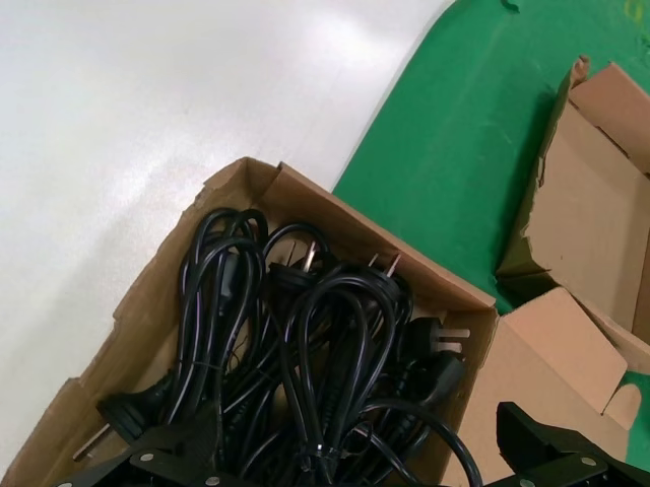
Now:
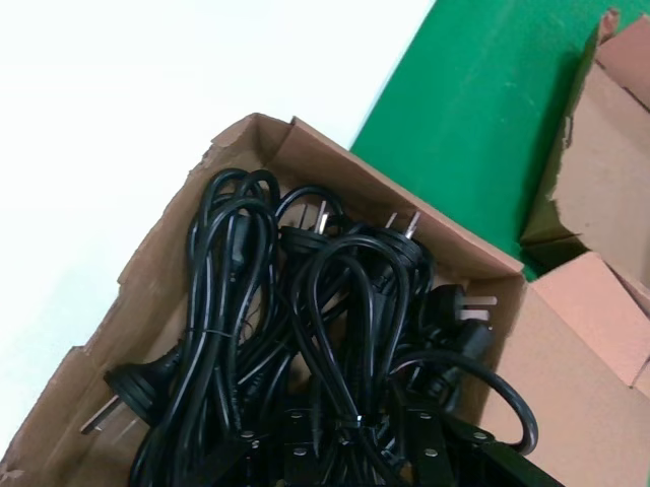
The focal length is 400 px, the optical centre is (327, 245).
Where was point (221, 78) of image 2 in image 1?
[215, 119]
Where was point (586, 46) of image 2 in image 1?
[560, 89]
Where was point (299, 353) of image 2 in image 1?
[281, 383]
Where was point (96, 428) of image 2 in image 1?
[88, 455]
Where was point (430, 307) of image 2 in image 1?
[407, 339]
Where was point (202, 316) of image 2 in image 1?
[191, 348]
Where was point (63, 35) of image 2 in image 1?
[68, 79]
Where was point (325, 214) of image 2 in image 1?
[312, 252]
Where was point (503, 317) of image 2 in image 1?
[475, 350]
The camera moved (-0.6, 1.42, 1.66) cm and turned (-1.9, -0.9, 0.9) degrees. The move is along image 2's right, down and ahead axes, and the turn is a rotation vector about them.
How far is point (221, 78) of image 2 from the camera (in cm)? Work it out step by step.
In image 1: (215, 119)
Lens distortion: small
Corrected for the turn = (215, 119) rotated by (1.9, 0.9, -0.9) degrees = (218, 107)
Disparity in y = 107 - 78 = 29 px
Pixels from centre = 107 - 245 = -138 px
Depth = (focal length · move down - pixels from centre · move ahead) / disparity = (400 · 1.42 - (-138) · 1.66) / 29 = (568 - (-229.08)) / 29 = 797.08 / 29 = 27.5 cm
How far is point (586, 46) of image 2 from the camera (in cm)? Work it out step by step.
In image 1: (560, 89)
Lens distortion: small
Corrected for the turn = (560, 89) rotated by (1.9, 0.9, -0.9) degrees = (569, 68)
Disparity in y = 68 - 46 = 22 px
Pixels from centre = 68 - 245 = -177 px
Depth = (focal length · move down - pixels from centre · move ahead) / disparity = (400 · 1.42 - (-177) · 1.66) / 22 = (568 - (-293.82)) / 22 = 861.82 / 22 = 39.2 cm
